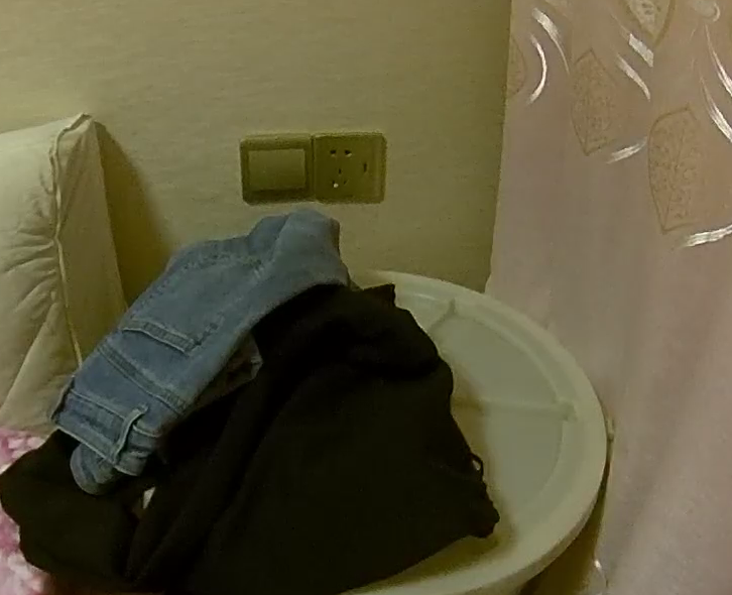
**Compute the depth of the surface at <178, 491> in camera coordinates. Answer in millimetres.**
The surface at <178, 491> has a depth from the camera of 650 millimetres.

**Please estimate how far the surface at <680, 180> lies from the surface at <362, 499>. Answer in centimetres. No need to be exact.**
Taking depth into account, the surface at <680, 180> and the surface at <362, 499> are 39 centimetres apart.

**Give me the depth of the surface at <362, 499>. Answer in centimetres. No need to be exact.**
The surface at <362, 499> sits 63 centimetres from the camera.

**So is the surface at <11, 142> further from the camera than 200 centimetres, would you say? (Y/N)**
N

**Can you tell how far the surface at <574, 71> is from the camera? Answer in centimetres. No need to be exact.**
The z-distance from the camera to the surface at <574, 71> is 74 centimetres.

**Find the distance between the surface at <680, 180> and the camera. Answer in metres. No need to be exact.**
In camera coordinates, the surface at <680, 180> has a depth of 0.60 metres.

